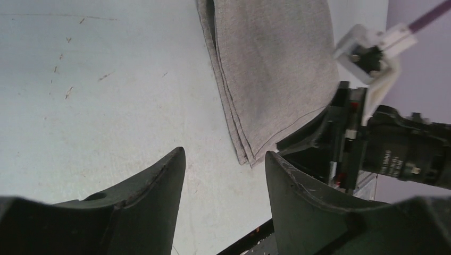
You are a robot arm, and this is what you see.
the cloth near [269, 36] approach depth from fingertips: 23.8 cm
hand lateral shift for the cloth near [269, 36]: 6.6 cm to the right
